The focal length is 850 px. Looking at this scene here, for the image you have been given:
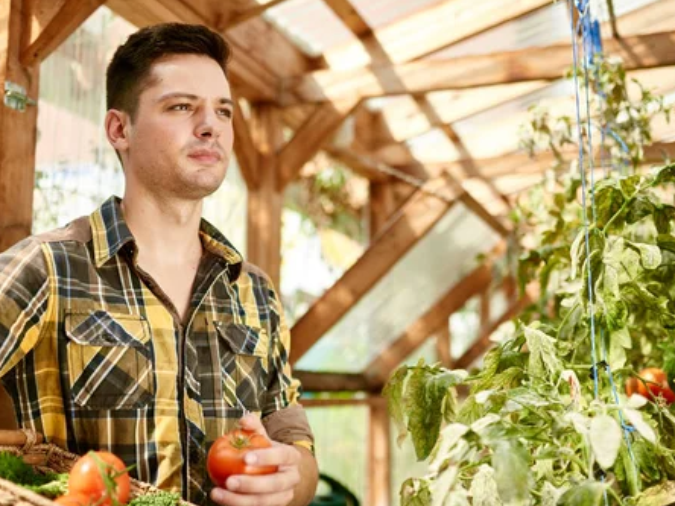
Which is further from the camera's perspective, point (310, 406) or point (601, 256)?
point (310, 406)

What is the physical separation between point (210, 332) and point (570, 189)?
1556 millimetres

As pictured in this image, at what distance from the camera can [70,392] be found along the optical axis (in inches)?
54.2

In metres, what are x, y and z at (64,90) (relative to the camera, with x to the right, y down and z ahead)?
(-0.82, -0.49, 2.51)

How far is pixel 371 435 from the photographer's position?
19.1 feet

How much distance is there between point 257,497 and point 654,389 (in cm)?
115

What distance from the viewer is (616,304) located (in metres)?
1.59

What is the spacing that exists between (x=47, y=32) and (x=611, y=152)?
175cm

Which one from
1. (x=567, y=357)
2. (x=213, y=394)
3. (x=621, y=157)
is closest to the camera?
(x=213, y=394)

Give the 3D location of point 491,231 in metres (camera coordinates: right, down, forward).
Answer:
(1.08, -0.15, 6.06)

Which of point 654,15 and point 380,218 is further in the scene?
point 380,218

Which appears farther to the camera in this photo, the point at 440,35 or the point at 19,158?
the point at 440,35

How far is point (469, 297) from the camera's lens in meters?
5.79

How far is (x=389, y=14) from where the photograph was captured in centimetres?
387

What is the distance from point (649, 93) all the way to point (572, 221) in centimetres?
49

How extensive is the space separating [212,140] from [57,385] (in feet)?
1.64

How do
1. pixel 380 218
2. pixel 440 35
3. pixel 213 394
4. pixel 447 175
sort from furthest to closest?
pixel 380 218
pixel 447 175
pixel 440 35
pixel 213 394

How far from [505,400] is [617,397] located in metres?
0.18

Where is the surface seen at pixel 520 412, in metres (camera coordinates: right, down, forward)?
(0.30, 0.26, 1.41)

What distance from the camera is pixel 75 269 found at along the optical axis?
4.63 ft

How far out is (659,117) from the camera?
5192mm

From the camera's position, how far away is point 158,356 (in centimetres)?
144

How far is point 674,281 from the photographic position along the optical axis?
6.02 feet
